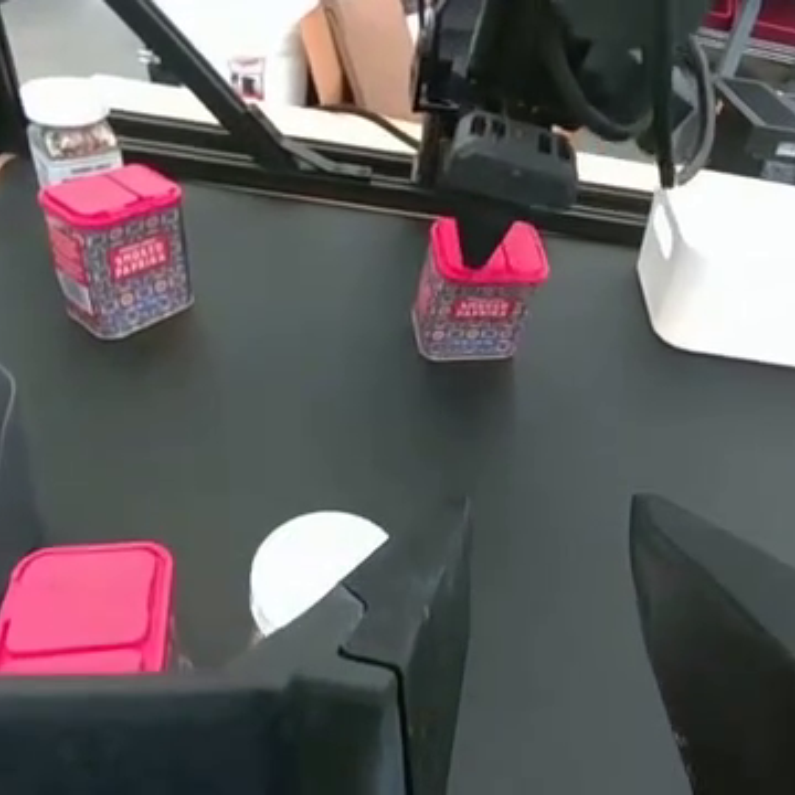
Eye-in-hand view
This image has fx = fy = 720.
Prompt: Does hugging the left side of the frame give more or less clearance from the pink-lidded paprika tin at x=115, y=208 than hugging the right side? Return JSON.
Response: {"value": "less"}

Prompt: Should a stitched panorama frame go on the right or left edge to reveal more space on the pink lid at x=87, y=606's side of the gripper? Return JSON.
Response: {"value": "left"}

